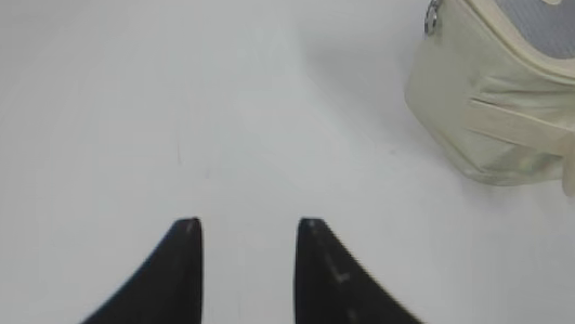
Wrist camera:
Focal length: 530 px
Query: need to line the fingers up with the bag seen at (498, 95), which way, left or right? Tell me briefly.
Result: Looks like right.
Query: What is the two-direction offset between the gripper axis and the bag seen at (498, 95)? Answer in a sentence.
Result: It's 19.0 cm to the right and 5.8 cm down in the gripper's frame.
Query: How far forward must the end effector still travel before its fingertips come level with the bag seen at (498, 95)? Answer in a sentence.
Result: I'd say 27.9 cm.
